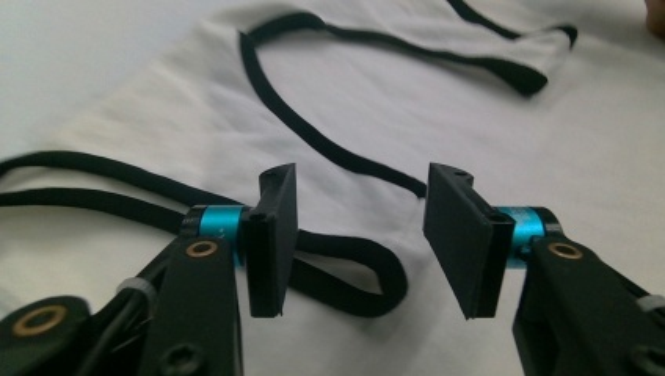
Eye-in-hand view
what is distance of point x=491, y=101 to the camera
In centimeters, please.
19.1 centimeters
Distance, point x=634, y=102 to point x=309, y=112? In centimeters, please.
19.8 centimeters
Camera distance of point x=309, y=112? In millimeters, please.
170 millimeters
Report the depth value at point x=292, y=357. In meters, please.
0.107 meters
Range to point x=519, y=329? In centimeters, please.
7.2 centimeters
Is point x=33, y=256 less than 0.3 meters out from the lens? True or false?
True
